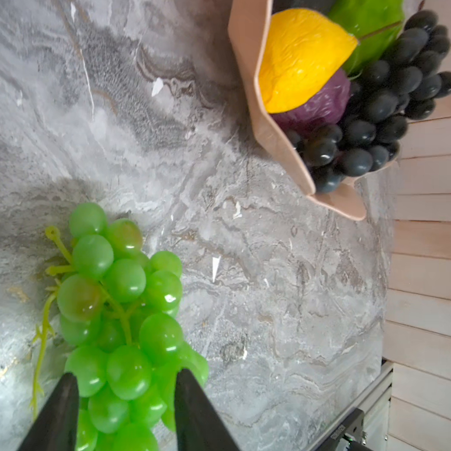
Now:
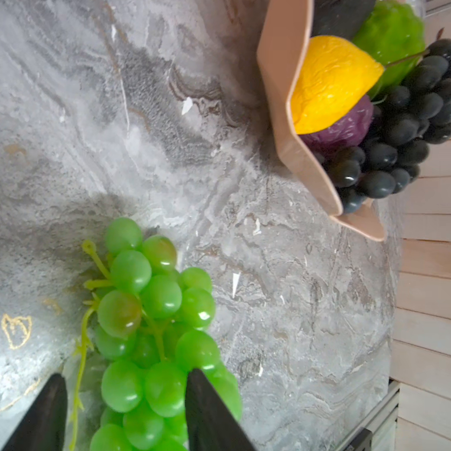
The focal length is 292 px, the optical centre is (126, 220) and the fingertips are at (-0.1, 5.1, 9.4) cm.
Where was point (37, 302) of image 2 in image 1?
[0, 290]
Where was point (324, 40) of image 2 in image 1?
[294, 13]
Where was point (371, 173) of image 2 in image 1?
[349, 151]
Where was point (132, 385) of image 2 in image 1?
[94, 369]
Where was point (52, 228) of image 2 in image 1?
[13, 215]
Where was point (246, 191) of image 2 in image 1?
[224, 174]
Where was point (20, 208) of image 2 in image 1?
out of view
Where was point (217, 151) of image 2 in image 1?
[192, 133]
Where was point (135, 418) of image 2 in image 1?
[99, 402]
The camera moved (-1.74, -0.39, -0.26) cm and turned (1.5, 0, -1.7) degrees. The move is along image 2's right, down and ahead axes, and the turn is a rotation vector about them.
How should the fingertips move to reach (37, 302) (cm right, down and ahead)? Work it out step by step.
Same point in image 1: (0, 290)
Lens distortion: small
Corrected for the turn = (0, 290) rotated by (-1.5, 0, 1.7) degrees = (-3, 294)
Shift in x = -3 - 37 = -40 px
Pixels from centre = -3 - 126 = -129 px
Depth = (focal length · move right - pixels from centre · move ahead) / shift = (292 · (-1.74) - (-129) · (-0.26)) / (-40) = (-508.08 - 33.54) / (-40) = -541.62 / (-40) = 13.5 cm
Right of the camera ≈ -4.1 cm
Down from the camera ≈ 3.6 cm
From the fingertips = (right, down, depth) - fingertips = (-4.1, 3.6, 13.5) - (-0.1, 5.1, 9.4) = (-4.0, -1.5, 4.1) cm
Between the fingers? no
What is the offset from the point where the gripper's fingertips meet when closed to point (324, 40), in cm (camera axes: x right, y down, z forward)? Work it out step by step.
Same point in image 1: (294, 13)
Lens distortion: small
Corrected for the turn = (294, 13) rotated by (-1.5, 0, 1.7) degrees = (297, 29)
Shift in x = 297 - 324 = -27 px
Pixels from centre = 297 - 126 = 171 px
Depth = (focal length · move right - pixels from centre · move ahead) / shift = (292 · (-1.74) - 171 · (-0.26)) / (-27) = (-508.08 - (-44.46)) / (-27) = -463.62 / (-27) = 17.2 cm
Right of the camera ≈ 11.7 cm
Down from the camera ≈ -9.9 cm
From the fingertips = (right, down, depth) - fingertips = (11.7, -9.9, 17.2) - (-0.1, 5.1, 9.4) = (11.8, -15.0, 7.8) cm
Between the fingers? no
